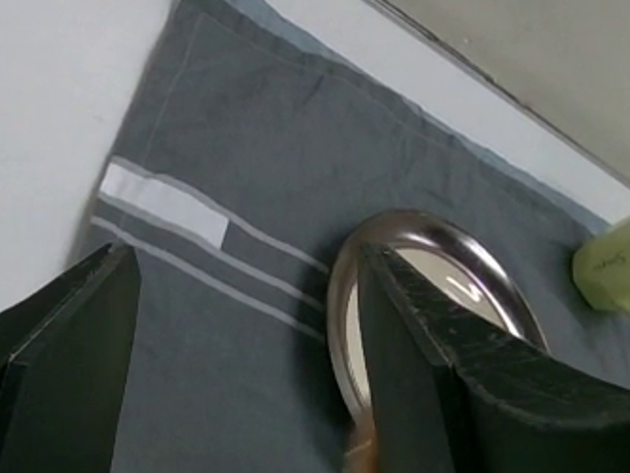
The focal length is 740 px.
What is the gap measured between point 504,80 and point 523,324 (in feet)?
1.091

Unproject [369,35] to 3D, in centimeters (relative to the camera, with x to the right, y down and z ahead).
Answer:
(5.2, -19.4, 70.3)

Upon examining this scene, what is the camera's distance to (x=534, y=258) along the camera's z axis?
2.254ft

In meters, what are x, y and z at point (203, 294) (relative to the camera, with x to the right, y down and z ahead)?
(-0.070, 0.036, 0.464)

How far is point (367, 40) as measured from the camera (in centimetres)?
69.7

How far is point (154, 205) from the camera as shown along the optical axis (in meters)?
0.468

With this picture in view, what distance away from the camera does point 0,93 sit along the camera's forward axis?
440mm

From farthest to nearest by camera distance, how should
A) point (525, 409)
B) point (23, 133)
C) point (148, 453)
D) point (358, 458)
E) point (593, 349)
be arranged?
1. point (593, 349)
2. point (358, 458)
3. point (23, 133)
4. point (148, 453)
5. point (525, 409)

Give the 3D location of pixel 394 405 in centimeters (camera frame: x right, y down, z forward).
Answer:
(1.1, 2.5, 11.2)

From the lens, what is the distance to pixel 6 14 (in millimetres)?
466

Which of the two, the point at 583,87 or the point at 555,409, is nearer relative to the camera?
the point at 555,409

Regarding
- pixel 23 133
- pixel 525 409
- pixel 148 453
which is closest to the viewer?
pixel 525 409

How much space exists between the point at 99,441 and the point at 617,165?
2.936ft

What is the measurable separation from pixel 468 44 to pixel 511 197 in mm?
195

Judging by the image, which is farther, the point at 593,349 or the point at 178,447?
the point at 593,349

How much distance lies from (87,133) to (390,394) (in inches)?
15.54

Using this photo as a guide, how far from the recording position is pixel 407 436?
0.335ft

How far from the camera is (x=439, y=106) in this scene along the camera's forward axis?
2.359 ft

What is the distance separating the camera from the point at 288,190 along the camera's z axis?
1.781 feet

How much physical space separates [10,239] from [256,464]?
0.192 meters

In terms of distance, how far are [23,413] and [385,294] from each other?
0.056 m

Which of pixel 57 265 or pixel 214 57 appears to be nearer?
pixel 57 265

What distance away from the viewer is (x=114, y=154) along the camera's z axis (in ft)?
1.537
